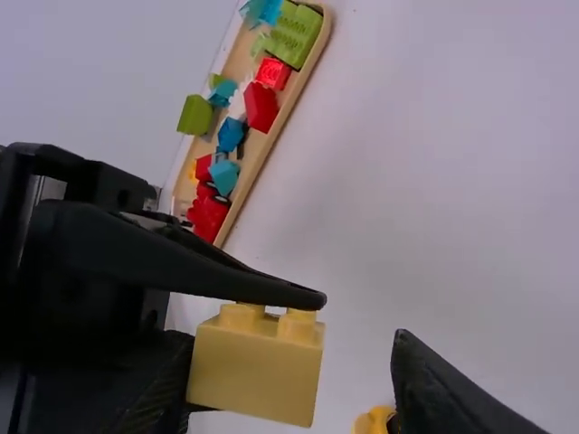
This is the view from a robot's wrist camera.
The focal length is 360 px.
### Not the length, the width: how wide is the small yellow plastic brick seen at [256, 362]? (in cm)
3.2 cm.

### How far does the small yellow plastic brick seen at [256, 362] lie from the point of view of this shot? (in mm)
89 mm.

